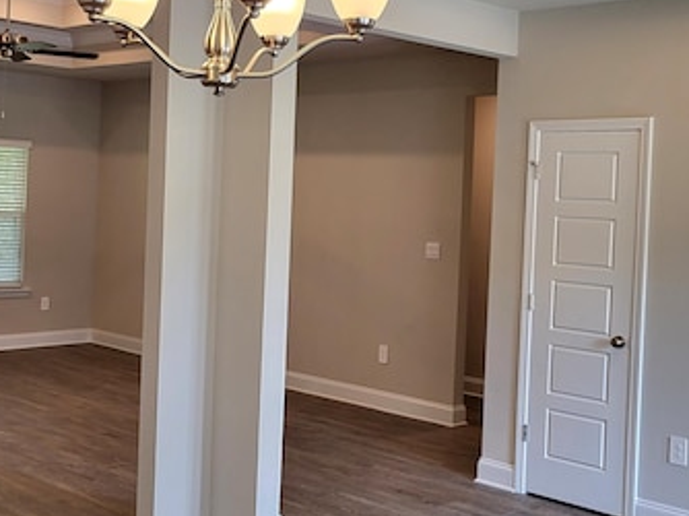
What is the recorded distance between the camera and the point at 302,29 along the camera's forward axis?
5242mm

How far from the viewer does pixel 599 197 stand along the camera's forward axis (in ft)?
17.1

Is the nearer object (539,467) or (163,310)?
(163,310)

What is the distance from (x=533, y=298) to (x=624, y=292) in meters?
0.55

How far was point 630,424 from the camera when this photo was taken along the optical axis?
5128 mm

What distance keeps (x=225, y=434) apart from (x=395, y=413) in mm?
3379

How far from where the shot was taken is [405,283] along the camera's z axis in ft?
24.2

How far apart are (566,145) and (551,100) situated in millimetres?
279

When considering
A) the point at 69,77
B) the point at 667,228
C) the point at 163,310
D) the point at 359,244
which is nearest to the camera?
the point at 163,310

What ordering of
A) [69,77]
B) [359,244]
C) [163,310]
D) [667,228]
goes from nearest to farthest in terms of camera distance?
[163,310] < [667,228] < [359,244] < [69,77]

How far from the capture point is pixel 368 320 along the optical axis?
7.59m

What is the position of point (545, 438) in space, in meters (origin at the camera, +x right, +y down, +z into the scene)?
(1.11, 0.99, 5.48)

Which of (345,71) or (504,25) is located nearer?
(504,25)

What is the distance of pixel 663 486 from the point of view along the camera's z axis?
198 inches

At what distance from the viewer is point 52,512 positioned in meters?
4.77

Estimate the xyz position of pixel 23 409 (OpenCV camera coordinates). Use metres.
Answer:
(-2.30, 1.08, 6.93)

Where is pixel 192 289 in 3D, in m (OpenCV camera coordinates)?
(-0.64, 0.13, 4.07)

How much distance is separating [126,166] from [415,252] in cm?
355

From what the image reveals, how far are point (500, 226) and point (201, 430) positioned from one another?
2321 mm

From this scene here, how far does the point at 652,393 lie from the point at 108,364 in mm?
5273

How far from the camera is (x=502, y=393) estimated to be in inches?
224

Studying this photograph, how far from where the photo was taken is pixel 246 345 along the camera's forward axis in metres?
4.05

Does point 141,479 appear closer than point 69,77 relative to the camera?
Yes
